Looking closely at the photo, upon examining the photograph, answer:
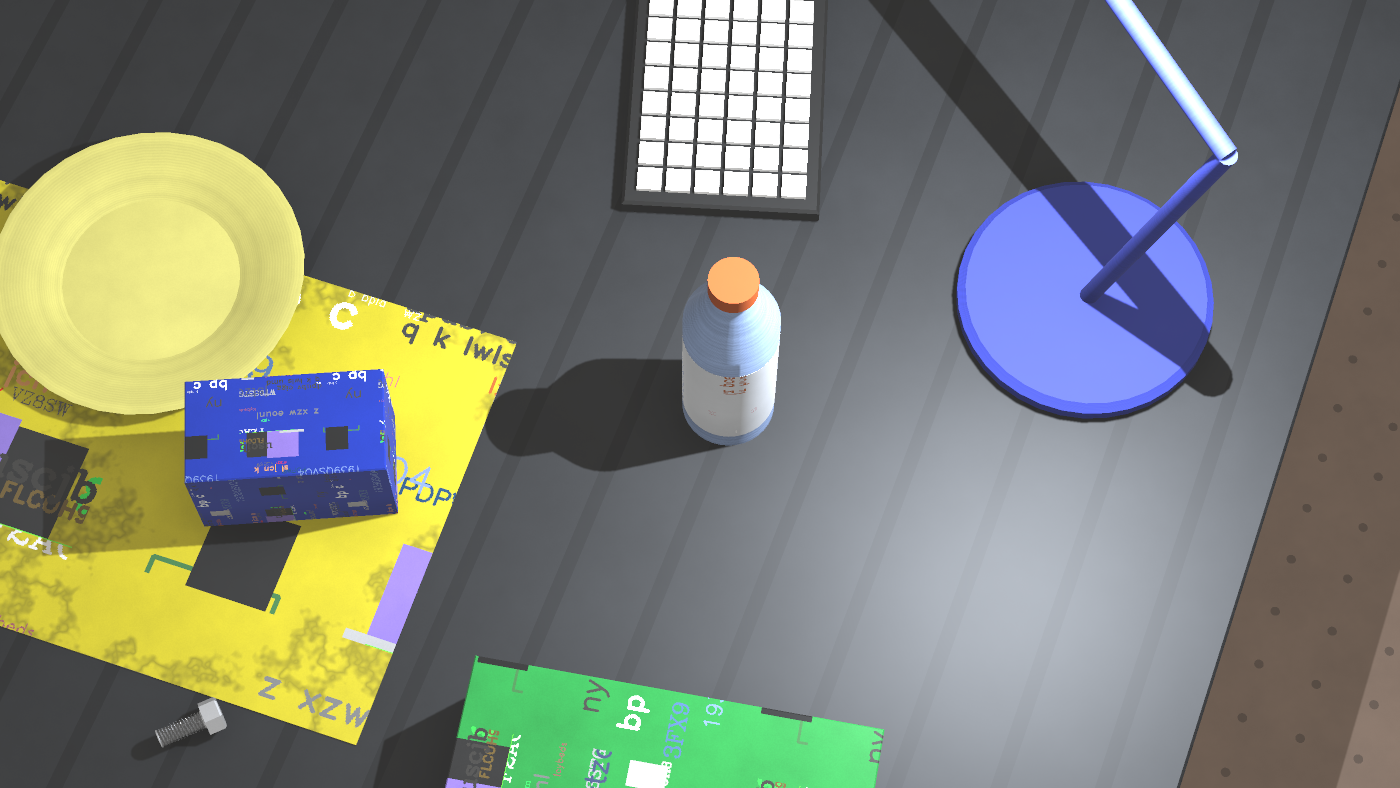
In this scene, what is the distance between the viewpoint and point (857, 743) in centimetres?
157.7

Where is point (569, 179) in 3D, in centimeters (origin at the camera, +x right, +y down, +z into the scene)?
(-8.7, -14.2, 179.7)

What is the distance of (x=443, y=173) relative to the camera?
1.798 m

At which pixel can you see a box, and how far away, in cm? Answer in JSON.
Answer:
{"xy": [290, 447], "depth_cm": 163.7}

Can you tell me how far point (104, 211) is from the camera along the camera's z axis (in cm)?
177.8

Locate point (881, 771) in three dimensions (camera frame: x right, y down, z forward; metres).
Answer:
(0.110, 0.229, 1.640)

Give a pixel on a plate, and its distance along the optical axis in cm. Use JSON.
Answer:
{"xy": [147, 271], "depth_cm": 176.2}

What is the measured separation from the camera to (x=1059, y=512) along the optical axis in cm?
170.6

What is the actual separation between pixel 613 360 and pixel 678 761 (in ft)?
0.969

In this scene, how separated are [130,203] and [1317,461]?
1209 mm

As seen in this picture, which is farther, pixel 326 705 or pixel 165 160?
pixel 165 160

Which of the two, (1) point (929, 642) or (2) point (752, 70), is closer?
(1) point (929, 642)

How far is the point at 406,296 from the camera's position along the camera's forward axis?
5.781ft

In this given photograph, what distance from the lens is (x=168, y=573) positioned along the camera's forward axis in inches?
66.35

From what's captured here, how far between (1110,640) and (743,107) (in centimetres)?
42.9

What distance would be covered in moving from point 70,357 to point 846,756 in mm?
563

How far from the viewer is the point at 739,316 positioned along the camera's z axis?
5.187ft

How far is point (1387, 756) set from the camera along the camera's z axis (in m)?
2.399

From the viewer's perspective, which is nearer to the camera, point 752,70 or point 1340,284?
point 752,70
